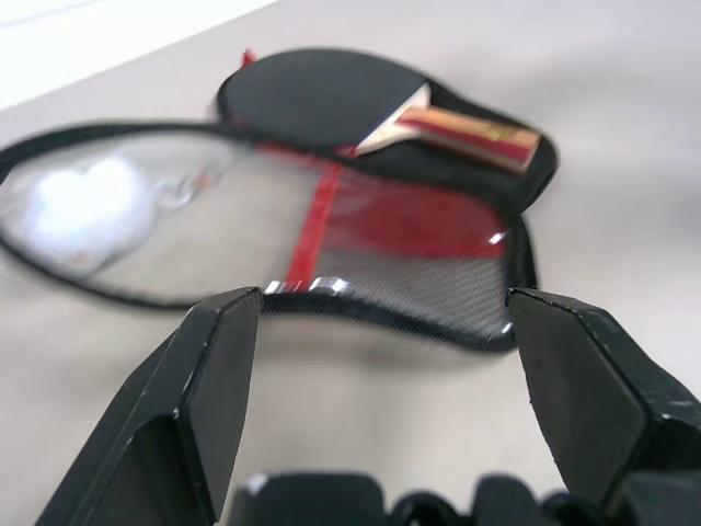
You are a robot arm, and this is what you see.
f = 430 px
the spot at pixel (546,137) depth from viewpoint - 29.2 cm
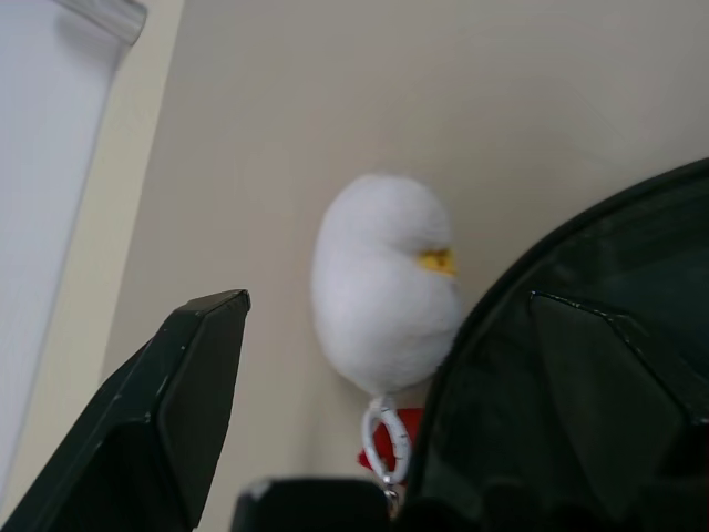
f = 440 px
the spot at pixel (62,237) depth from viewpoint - 48.8 cm
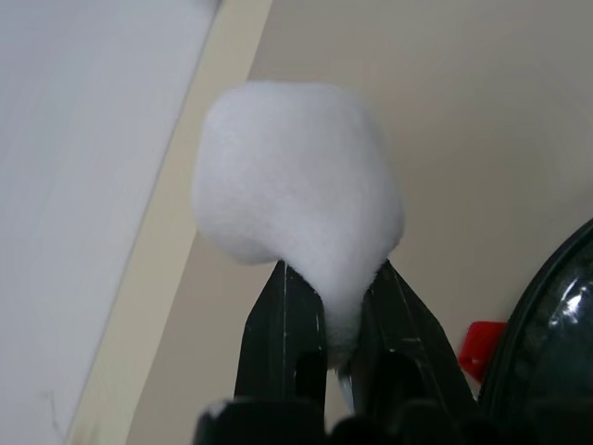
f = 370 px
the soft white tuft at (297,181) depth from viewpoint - 7.0 cm
